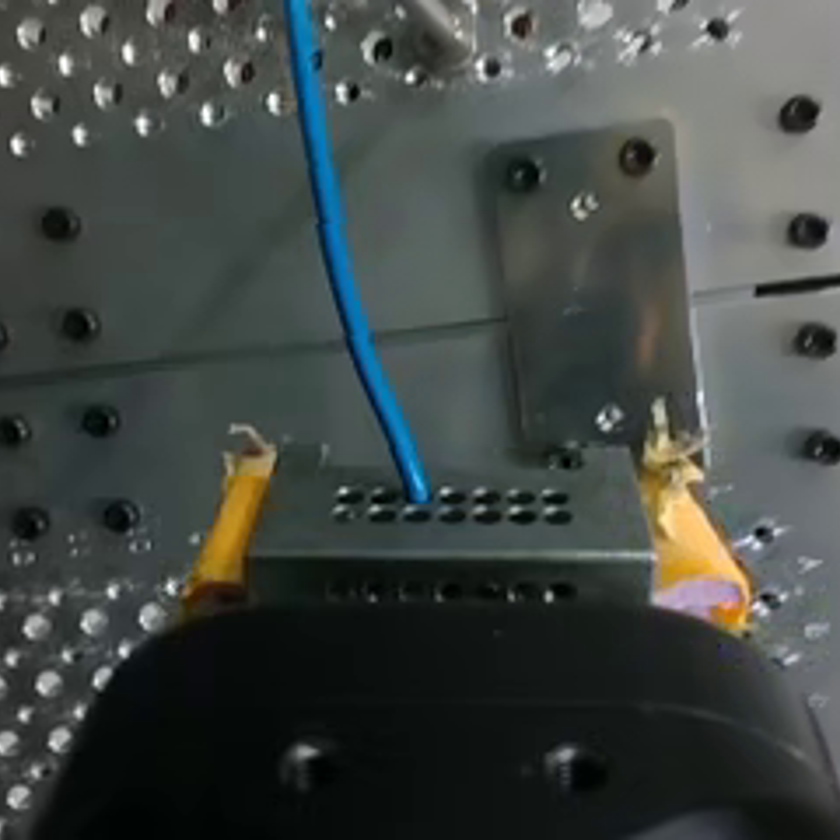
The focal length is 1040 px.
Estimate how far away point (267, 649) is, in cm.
8.6
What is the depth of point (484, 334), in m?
0.306
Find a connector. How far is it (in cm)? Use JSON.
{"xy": [446, 516], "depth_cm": 11.8}
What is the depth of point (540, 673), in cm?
8.3
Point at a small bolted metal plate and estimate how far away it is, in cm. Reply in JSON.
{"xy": [593, 288], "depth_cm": 29.5}
